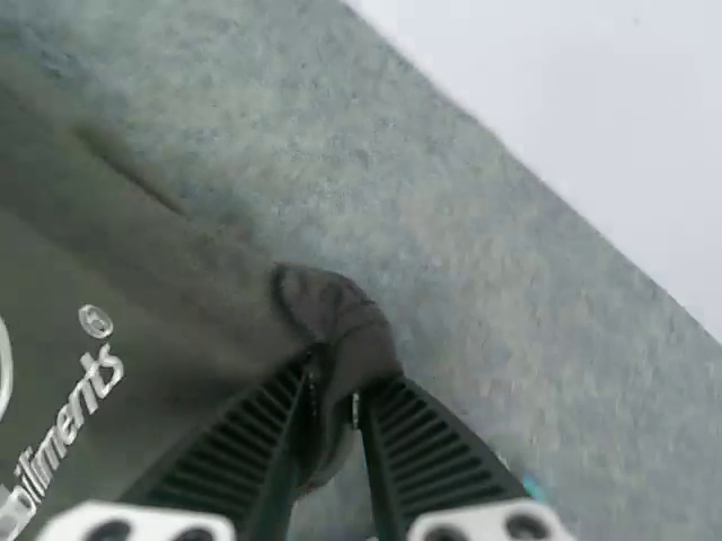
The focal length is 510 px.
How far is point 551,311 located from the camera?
1.301 ft

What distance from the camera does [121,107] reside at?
0.898 ft

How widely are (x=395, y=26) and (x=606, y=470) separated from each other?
1.218ft

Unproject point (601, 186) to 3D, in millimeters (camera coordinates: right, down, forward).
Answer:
(192, -71, 426)

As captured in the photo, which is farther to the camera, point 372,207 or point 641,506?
point 641,506

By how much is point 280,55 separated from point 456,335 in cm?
21.8

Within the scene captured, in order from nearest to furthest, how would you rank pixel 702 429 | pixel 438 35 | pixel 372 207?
pixel 372 207
pixel 438 35
pixel 702 429

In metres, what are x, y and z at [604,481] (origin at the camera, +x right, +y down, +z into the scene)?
(0.174, 0.158, 0.382)

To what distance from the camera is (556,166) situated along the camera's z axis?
427mm

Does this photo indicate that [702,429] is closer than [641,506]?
No

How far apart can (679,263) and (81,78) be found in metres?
0.473

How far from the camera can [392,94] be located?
369 mm

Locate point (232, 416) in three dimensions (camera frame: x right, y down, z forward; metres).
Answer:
(-0.027, 0.028, 0.098)

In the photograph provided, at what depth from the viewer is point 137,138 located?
0.274m

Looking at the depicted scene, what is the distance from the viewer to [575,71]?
37.6cm

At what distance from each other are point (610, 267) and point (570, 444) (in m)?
0.161

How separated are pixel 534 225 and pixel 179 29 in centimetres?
28.6

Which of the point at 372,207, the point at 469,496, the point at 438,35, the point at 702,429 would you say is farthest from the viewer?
the point at 702,429

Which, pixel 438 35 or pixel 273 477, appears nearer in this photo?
pixel 273 477

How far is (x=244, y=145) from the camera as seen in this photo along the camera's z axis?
0.303 metres

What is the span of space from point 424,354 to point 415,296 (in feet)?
0.124

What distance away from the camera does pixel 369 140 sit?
34.9cm

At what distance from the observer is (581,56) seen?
0.367 metres
